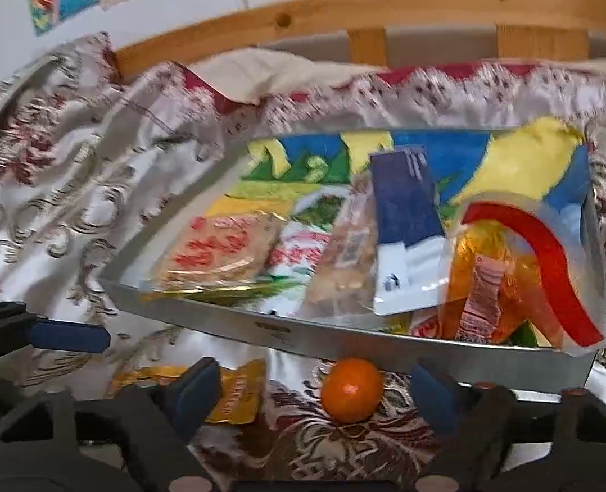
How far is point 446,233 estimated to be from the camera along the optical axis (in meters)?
0.205

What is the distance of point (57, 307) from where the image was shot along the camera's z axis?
0.327 meters

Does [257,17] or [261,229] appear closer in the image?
[261,229]

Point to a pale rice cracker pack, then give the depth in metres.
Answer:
(213, 254), 0.280 metres

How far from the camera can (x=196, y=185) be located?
42.6cm

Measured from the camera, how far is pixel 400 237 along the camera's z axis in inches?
8.36

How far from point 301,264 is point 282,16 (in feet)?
1.317

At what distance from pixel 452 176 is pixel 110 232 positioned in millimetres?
338

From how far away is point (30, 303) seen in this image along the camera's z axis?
30.8 cm

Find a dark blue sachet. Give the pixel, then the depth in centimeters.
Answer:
(402, 209), 23.2 centimeters

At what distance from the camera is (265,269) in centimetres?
27.6

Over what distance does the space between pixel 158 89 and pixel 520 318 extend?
49.3 cm

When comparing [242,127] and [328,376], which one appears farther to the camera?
[242,127]

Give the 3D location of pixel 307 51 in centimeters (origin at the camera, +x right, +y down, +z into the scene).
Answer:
(0.5, -26.4, 52.7)

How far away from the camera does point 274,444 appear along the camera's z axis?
17.9 cm

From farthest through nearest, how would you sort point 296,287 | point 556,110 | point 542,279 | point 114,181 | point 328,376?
point 114,181 > point 556,110 > point 296,287 > point 328,376 > point 542,279

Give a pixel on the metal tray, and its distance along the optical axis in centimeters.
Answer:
(197,319), 27.3 centimeters

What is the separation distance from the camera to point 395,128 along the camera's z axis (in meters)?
0.401

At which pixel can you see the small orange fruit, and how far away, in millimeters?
[352, 389], 192 millimeters

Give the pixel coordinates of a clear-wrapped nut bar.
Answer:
(346, 260)

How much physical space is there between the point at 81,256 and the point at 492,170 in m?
0.388

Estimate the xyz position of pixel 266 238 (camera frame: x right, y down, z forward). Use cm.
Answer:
(-2.6, -0.5, 29.2)
